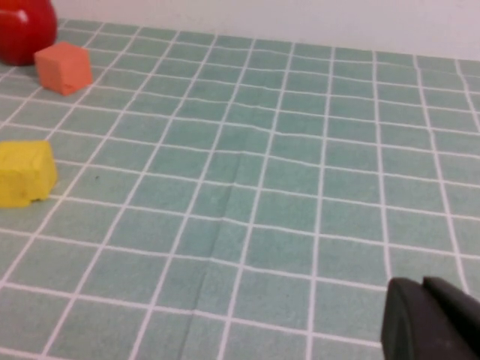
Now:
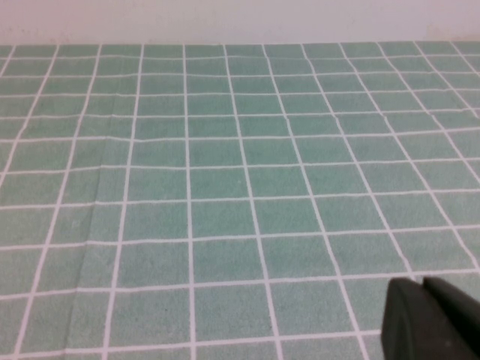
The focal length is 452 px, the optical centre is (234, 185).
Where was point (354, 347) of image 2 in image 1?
out of view
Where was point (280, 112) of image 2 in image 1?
[426, 125]
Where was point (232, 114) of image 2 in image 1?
[374, 120]
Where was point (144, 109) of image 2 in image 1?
[287, 104]
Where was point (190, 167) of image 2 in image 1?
[325, 166]
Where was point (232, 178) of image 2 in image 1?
[365, 182]
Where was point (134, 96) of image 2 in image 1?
[279, 91]
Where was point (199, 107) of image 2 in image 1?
[340, 109]
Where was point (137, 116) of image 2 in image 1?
[280, 110]
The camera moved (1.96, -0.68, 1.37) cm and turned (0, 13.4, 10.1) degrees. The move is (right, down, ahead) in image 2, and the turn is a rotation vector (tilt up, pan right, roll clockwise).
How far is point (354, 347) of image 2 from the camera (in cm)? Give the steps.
Same point in image 1: out of view, so can't triangulate
Estimated depth ≈ 27.0 cm
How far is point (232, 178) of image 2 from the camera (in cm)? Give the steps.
Same point in image 1: (365, 182)
Lens distortion: small
Without the rotation = (365, 182) rotated by (0, -13.4, -10.1) degrees = (254, 169)
Shift in x = 254 - 232 = 22 px
Pixels from centre = 254 - 234 = 20 px
Depth = (focal length · move right - pixels from centre · move ahead) / shift = (452 · 1.96 - 20 · 1.37) / 22 = (885.92 - 27.4) / 22 = 858.52 / 22 = 39.0 cm
